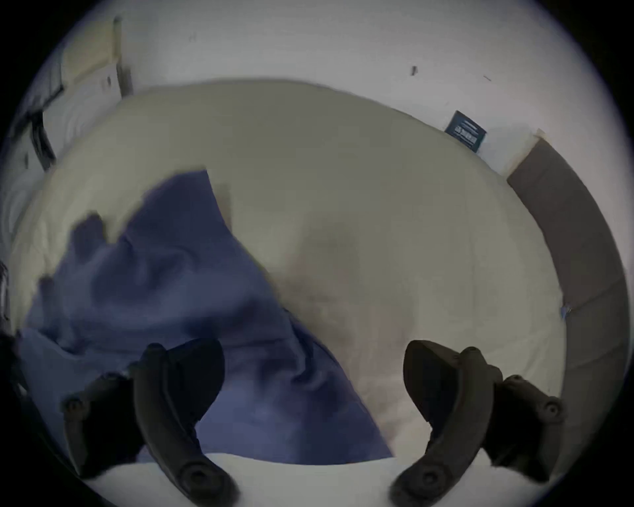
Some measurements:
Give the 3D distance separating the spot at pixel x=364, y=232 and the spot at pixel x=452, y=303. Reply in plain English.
Just about 10.7 cm.
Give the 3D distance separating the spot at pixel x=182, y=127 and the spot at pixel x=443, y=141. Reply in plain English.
Just about 50.1 cm.
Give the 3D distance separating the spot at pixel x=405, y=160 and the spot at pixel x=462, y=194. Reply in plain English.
Just about 12.5 cm.
